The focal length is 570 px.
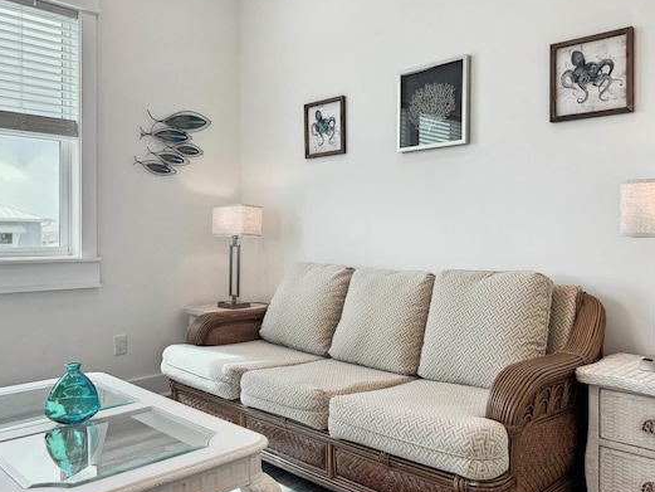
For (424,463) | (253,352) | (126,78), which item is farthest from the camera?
(126,78)

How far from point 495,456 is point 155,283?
2624 millimetres

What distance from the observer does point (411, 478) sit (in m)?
1.94

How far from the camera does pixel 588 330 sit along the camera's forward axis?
88.0 inches

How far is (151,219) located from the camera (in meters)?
3.73

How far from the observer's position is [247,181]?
13.6ft

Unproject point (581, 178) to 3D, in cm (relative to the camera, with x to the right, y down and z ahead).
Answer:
(111, -30, 245)

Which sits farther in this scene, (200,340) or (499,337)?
(200,340)

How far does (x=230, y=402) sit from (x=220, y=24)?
269 centimetres

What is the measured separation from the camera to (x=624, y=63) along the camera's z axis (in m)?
2.31

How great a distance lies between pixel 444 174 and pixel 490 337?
1001mm

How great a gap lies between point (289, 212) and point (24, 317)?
1654 mm

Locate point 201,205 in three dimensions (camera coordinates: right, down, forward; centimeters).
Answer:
(-86, -28, 399)

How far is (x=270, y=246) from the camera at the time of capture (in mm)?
3959

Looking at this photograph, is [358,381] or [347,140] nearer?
[358,381]

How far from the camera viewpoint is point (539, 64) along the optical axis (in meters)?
2.58

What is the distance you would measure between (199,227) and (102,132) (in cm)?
86

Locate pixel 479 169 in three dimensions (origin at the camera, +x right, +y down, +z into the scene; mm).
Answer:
(752, -379, 2797)

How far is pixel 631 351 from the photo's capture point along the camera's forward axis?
7.60 feet

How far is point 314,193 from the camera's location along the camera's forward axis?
365 cm

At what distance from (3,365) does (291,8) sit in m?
2.75

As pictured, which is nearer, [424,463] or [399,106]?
[424,463]

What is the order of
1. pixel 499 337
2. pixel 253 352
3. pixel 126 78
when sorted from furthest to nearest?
pixel 126 78 → pixel 253 352 → pixel 499 337
